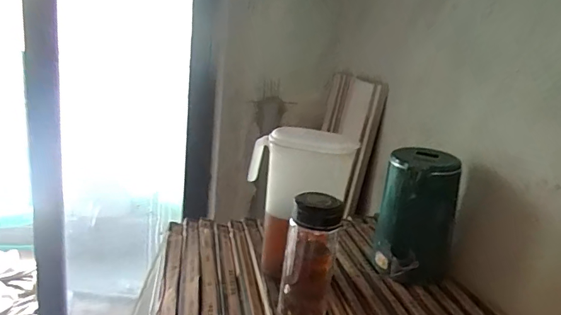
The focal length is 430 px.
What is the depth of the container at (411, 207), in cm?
75.7
